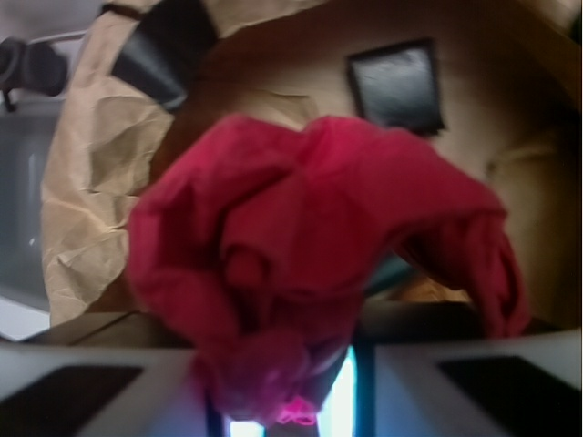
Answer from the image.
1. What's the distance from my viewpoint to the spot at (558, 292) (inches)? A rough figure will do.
roughly 7 inches
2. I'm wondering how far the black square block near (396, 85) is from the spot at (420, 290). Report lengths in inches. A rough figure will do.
roughly 5 inches
